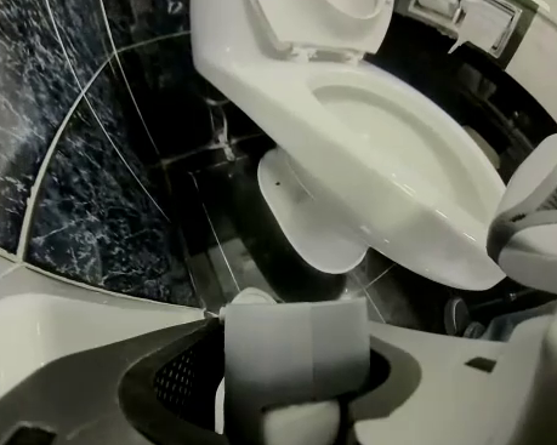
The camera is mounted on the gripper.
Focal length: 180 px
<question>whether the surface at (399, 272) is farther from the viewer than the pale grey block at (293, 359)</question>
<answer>Yep</answer>
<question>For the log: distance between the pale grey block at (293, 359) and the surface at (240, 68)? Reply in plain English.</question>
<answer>The 3D distance between the pale grey block at (293, 359) and the surface at (240, 68) comes to 36 cm.</answer>
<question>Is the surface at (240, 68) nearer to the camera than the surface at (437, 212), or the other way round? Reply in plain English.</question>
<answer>Of the surface at (437, 212) and the surface at (240, 68), the one in front from the camera's view is the surface at (437, 212).</answer>
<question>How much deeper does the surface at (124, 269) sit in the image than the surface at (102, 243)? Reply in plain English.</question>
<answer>The difference in camera distance, the surface at (124, 269) minus the surface at (102, 243), is 2 cm.</answer>
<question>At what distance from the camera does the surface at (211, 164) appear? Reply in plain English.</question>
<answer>The camera depth at the surface at (211, 164) is 64 cm.</answer>
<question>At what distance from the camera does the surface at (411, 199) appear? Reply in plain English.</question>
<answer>The z-distance from the camera to the surface at (411, 199) is 14 cm.</answer>
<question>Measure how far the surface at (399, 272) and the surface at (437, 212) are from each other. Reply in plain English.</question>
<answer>Taking depth into account, the surface at (399, 272) and the surface at (437, 212) are 50 cm apart.</answer>
